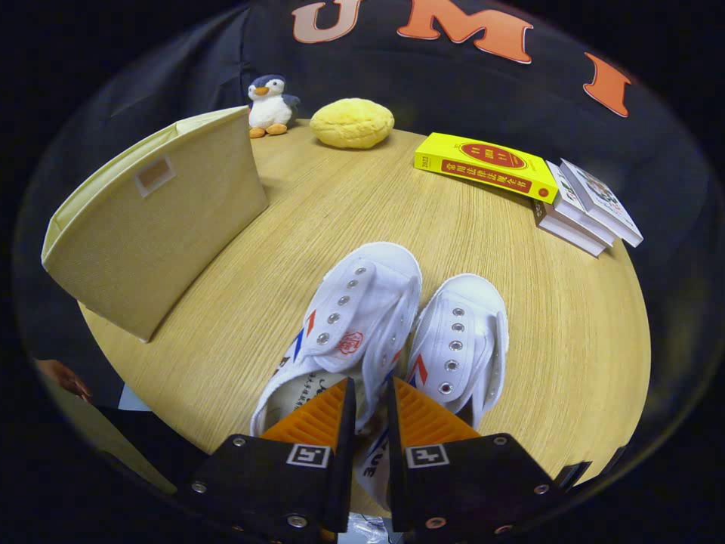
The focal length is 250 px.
Point (254, 119) and point (480, 150): which one is nearer to the camera? Tell me briefly.
Answer: Point (480, 150) is nearer.
Guess how far point (298, 226) is from the lens. Roughly is fine. Tell me briefly.
Answer: I'd estimate 0.31 m.
Less than 0.3 m between the lens and point (316, 102)? (yes/no)
Answer: no
From where this photo was taken, how far away is point (270, 208)? Roughly is fine. Tell me briefly.
Answer: Point (270, 208) sits about 0.33 m away.
